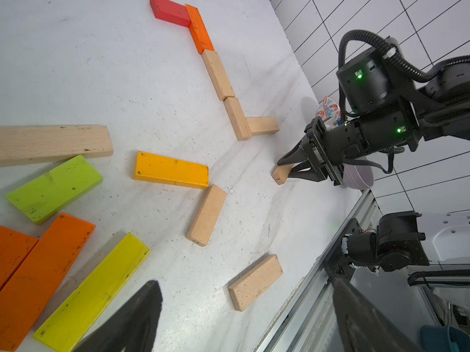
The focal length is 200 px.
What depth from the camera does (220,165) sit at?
1.030 ft

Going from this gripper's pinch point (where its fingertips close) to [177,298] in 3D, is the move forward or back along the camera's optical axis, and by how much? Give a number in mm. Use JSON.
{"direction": "forward", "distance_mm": 126}

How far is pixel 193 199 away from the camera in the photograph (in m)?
0.268

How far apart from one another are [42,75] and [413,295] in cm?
94.1

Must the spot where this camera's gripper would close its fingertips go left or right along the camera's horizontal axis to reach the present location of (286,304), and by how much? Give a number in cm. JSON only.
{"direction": "right", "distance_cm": 7.7}

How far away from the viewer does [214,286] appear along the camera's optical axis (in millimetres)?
249

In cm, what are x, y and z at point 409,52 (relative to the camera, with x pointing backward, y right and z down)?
(-49.1, 44.7, -29.6)

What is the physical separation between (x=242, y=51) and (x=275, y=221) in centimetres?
36.2

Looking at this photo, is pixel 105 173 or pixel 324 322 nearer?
pixel 105 173

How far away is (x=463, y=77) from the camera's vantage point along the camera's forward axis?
0.633 feet

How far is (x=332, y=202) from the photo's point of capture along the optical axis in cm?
48.6

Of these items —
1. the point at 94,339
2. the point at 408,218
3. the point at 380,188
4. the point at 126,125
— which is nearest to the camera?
the point at 94,339

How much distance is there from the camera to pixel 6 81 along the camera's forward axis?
195 mm

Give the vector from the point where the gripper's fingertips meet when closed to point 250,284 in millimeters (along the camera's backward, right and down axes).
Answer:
(-167, 17, 84)

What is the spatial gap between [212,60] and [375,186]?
0.615m

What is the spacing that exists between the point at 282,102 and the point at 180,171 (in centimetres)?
34.4

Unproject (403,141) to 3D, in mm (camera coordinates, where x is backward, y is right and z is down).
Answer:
(-248, 218, -42)

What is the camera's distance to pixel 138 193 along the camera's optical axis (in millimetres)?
231

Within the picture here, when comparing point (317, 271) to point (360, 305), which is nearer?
point (360, 305)

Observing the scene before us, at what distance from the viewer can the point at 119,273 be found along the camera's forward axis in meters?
0.188

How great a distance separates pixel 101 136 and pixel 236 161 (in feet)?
0.620

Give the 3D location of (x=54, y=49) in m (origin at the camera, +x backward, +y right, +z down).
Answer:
(-0.228, -0.199, -0.131)

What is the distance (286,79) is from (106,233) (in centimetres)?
52.9

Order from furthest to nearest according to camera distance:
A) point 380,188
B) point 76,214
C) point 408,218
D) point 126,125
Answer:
point 380,188 > point 408,218 > point 126,125 > point 76,214

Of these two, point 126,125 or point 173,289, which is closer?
point 173,289

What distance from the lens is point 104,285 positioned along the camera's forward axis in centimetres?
17.9

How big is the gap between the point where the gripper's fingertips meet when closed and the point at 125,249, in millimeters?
150
